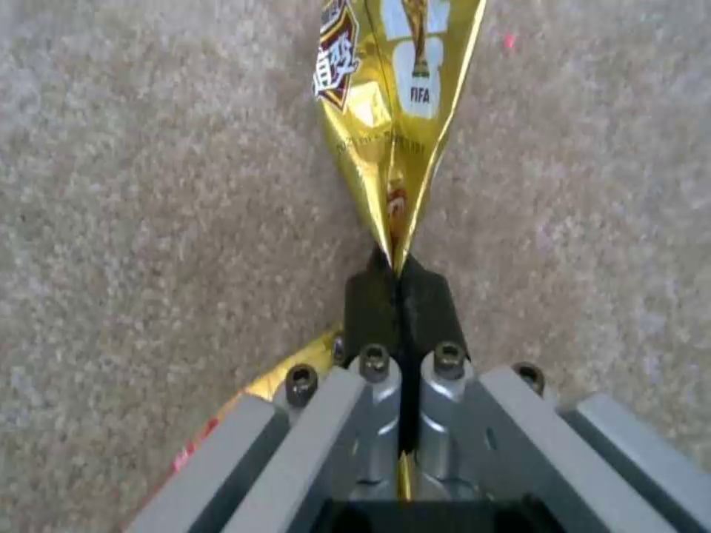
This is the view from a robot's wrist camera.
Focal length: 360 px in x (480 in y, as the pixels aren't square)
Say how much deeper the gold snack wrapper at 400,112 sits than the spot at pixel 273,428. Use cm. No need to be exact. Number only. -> 5
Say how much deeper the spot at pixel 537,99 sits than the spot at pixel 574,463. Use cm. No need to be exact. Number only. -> 10
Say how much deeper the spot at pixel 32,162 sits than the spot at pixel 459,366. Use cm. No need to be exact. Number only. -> 3
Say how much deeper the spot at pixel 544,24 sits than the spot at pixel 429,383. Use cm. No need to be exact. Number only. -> 7
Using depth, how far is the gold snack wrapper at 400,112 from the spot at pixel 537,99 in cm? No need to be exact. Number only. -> 7
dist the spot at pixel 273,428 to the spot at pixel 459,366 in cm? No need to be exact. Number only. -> 5
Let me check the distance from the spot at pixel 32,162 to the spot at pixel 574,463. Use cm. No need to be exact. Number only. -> 17
